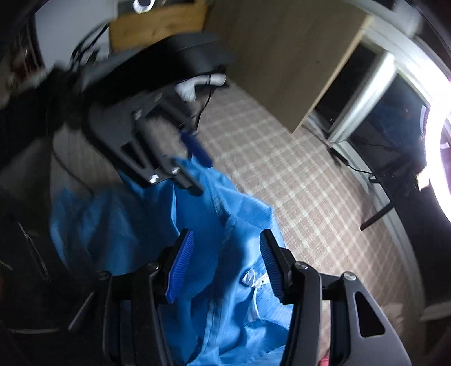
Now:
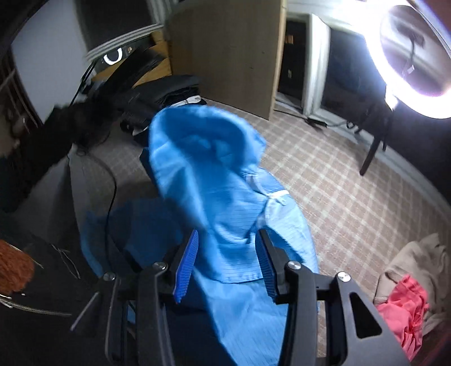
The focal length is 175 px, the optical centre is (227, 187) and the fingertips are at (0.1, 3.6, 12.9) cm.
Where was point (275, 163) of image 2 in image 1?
[287, 190]
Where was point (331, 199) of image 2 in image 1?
[327, 248]
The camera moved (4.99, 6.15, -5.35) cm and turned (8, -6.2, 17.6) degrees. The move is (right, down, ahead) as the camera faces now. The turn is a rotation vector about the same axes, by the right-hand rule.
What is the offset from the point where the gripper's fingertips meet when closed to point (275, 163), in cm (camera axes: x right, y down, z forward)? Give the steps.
Match in image 1: (287, 190)
Lens distortion: small
Corrected for the turn = (287, 190) rotated by (-8, 6.2, -17.6) degrees = (311, 193)
Disparity in x = 311 - 275 = 36 px
Pixels from centre = 311 - 227 = 84 px
Depth = (focal length * move right - pixels from centre * move ahead) / disparity = (175 * 4.99 - 84 * (-5.35)) / 36 = (873.25 - (-449.4)) / 36 = 1322.65 / 36 = 36.7 cm
Right of the camera: about 10.5 cm
Down from the camera: about -5.4 cm
From the fingertips = (right, down, depth) - fingertips = (10.5, -5.4, 36.7) - (0.1, 3.6, 12.9) = (10.4, -9.0, 23.8) cm
If I closed now, would that point be between the fingertips? no
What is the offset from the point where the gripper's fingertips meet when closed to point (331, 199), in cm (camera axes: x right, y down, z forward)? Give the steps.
Match in image 1: (327, 248)
Lens distortion: too large to triangulate
Depth: about 29.2 cm
Right of the camera: about 19.9 cm
Down from the camera: about 2.3 cm
From the fingertips = (right, down, depth) - fingertips = (19.9, 2.3, 29.2) - (0.1, 3.6, 12.9) = (19.8, -1.3, 16.3) cm
If I closed now, would that point be between the fingertips? no
